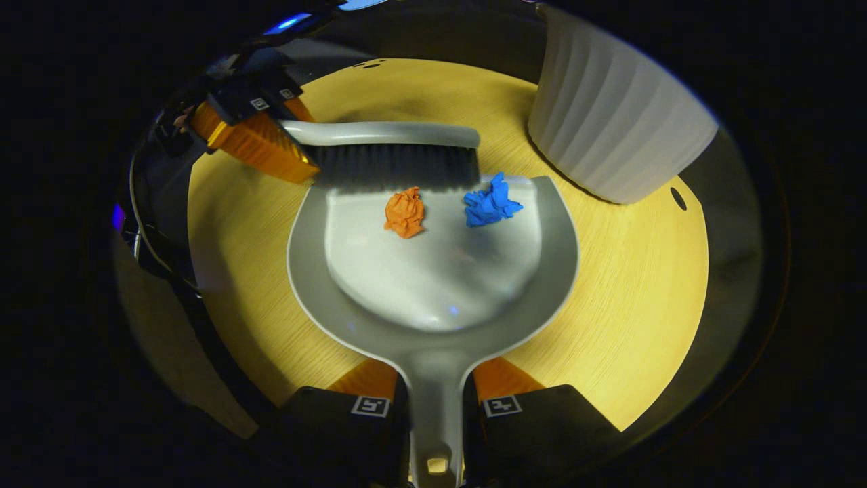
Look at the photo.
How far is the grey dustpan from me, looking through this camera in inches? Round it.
7 in

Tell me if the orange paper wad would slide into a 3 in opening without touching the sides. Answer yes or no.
yes

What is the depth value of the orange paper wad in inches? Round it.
7 in

